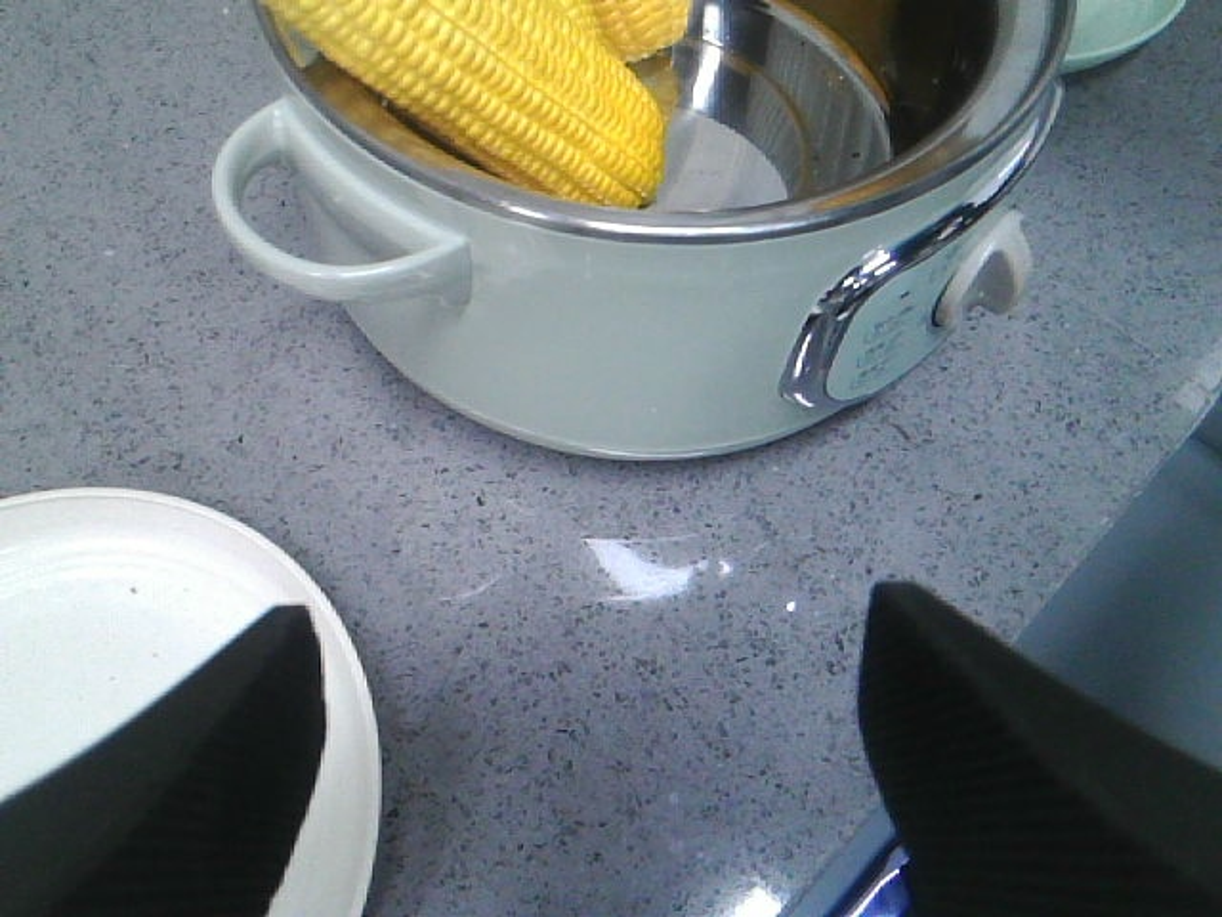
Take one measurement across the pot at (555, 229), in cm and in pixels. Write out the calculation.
Actual size ~ 21.4 cm
Opposite edges: (226, 229), (1020, 229)
Size in pixels = 1020 - 226 = 794 px
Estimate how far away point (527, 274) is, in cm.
24.2
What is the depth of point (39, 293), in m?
0.372
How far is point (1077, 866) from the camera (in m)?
0.073
